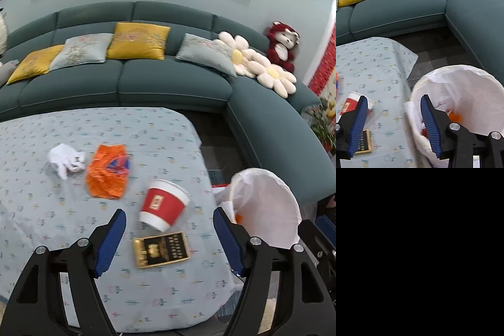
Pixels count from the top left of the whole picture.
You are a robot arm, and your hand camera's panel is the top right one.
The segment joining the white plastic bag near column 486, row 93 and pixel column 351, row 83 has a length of 0.40m.
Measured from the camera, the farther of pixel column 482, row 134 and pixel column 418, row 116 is pixel column 482, row 134.
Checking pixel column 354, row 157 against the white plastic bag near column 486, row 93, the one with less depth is pixel column 354, row 157.
